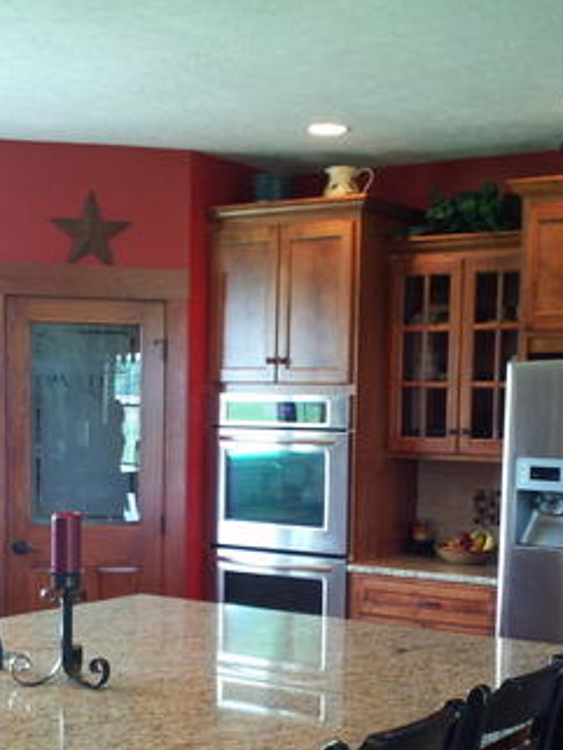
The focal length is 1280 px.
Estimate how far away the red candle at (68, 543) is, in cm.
281.4
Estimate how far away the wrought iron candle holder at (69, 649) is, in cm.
285.9
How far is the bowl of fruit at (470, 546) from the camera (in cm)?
526.6
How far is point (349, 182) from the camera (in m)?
5.30
